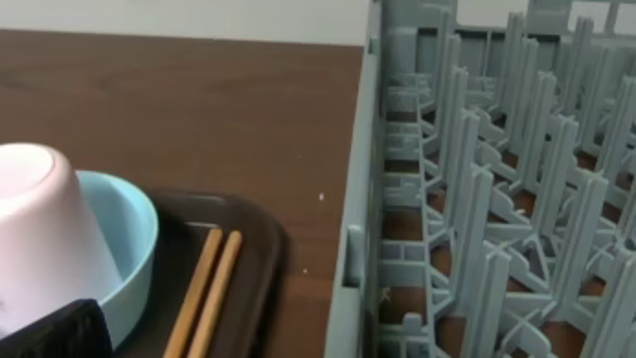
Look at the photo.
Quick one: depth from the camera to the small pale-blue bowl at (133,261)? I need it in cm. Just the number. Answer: 32.6
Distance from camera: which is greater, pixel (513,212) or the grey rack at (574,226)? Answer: pixel (513,212)
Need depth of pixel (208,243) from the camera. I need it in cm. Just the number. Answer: 35.4
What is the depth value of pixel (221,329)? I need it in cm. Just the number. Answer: 31.0
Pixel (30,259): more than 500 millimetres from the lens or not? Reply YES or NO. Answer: NO.
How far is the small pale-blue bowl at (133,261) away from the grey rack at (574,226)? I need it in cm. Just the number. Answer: 22.4
